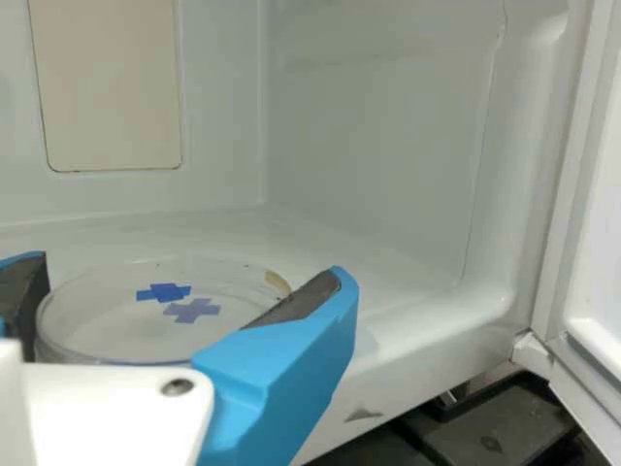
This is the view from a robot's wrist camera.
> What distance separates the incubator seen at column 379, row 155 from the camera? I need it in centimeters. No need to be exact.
about 29 cm
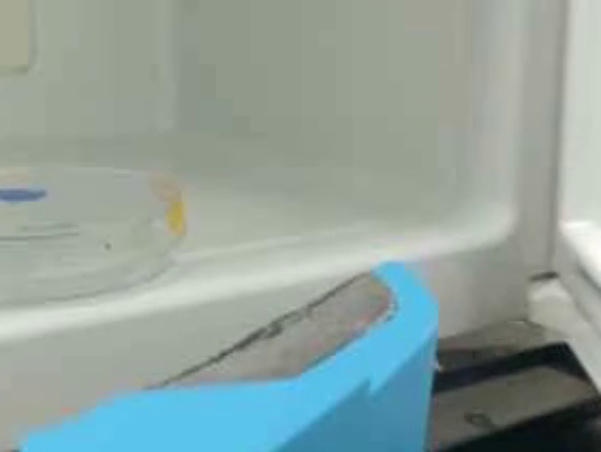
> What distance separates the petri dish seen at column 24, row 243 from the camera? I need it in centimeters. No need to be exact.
about 32 cm
